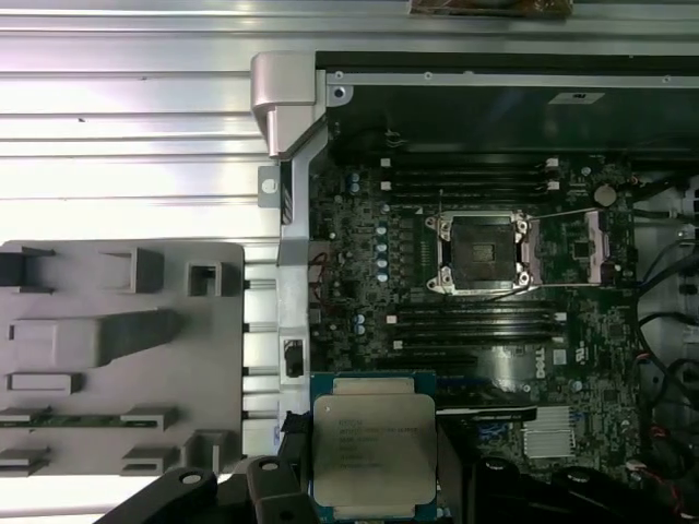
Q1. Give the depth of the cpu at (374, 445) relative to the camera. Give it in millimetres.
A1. From where the picture was taken, the cpu at (374, 445) is about 144 mm away.

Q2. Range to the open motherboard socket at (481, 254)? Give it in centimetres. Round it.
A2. Looking through the camera, the open motherboard socket at (481, 254) is about 39 cm away.

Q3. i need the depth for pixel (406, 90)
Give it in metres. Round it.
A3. The camera sees pixel (406, 90) at a depth of 0.25 m.

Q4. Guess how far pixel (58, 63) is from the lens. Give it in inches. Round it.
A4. The depth of pixel (58, 63) is 16 in.

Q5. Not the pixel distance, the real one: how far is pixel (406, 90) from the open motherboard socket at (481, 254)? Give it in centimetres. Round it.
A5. Going straight from pixel (406, 90) to the open motherboard socket at (481, 254) covers 19 cm.

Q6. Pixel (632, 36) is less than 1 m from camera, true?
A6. Yep.

